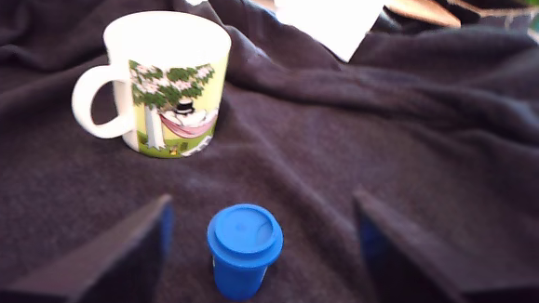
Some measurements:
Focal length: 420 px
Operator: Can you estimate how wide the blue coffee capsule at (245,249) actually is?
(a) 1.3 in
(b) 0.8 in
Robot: a
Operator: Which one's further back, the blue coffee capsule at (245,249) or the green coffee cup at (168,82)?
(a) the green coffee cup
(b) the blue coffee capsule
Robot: a
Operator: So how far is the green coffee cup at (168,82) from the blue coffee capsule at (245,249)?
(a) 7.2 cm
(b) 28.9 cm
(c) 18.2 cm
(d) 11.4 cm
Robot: d
